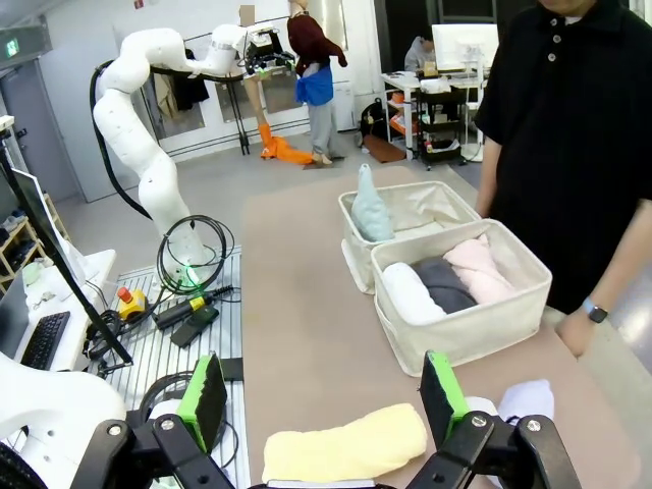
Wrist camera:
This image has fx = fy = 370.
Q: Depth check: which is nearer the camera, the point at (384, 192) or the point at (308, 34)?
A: the point at (384, 192)
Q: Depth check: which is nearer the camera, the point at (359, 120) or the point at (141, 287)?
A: the point at (141, 287)
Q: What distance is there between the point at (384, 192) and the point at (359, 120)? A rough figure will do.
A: 380 cm
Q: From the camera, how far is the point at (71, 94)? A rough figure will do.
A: 319 cm
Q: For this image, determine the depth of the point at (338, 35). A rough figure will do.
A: 379 cm
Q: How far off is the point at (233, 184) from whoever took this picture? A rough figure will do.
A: 353 cm
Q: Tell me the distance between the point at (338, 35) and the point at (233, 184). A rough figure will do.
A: 216 cm
